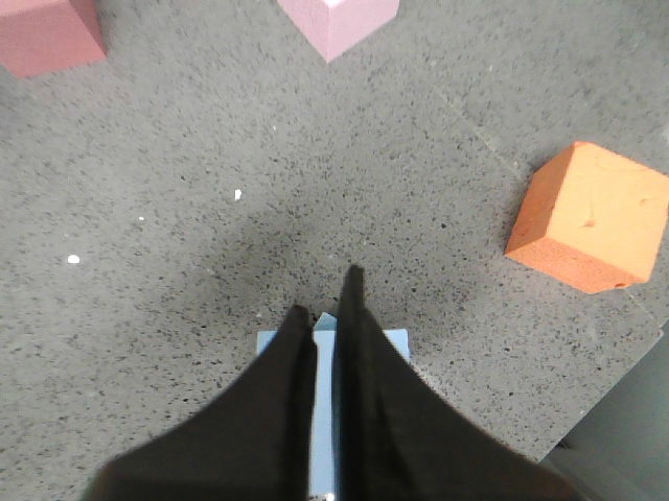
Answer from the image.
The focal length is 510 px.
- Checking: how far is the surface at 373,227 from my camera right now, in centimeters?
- 33.5 cm
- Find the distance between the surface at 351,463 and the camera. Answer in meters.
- 0.084 m
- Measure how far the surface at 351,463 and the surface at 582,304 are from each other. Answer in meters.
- 0.289 m
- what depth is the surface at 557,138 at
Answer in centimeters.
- 35.6 cm
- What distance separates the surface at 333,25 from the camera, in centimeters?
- 32.1 cm
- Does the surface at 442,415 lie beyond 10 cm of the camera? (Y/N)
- N
